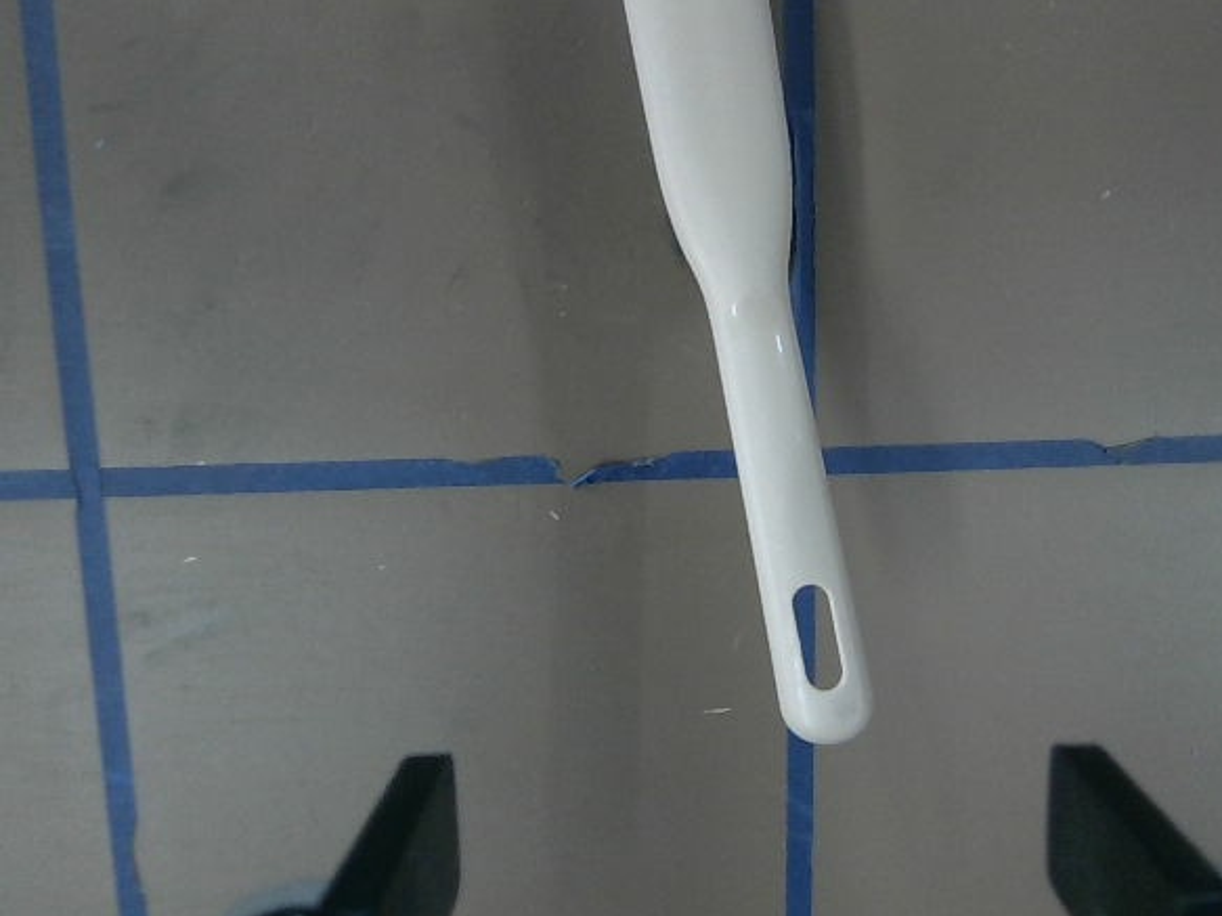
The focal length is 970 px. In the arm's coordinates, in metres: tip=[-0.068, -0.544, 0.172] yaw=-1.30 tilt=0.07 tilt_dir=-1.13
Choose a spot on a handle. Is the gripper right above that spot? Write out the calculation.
Handle: at (784, 483)
Spot straight below the gripper: (674, 547)
Offset right in the picture: about 0.025 m
Offset up in the picture: about 0.034 m
Picture right, in the arm's axes = (cos(yaw), sin(yaw)) = (cos(-1.30), sin(-1.30)) = (0.267, -0.964)
Picture up, in the arm's axes = (-sin(yaw), cos(yaw)) = (0.964, 0.267)
Move = offset right * picture right + offset up * picture up = 0.025 * (0.267, -0.964) + 0.034 * (0.964, 0.267) = (0.039, -0.015) m
Target = tip + move = (-0.068, -0.544) + (0.039, -0.015) = (-0.029, -0.559) m
Length of the move = sqrt(0.039^2 + (-0.015)^2) = 0.042 m
Lined up (within 0.02 m)? 0.042 >= 0.02, so no
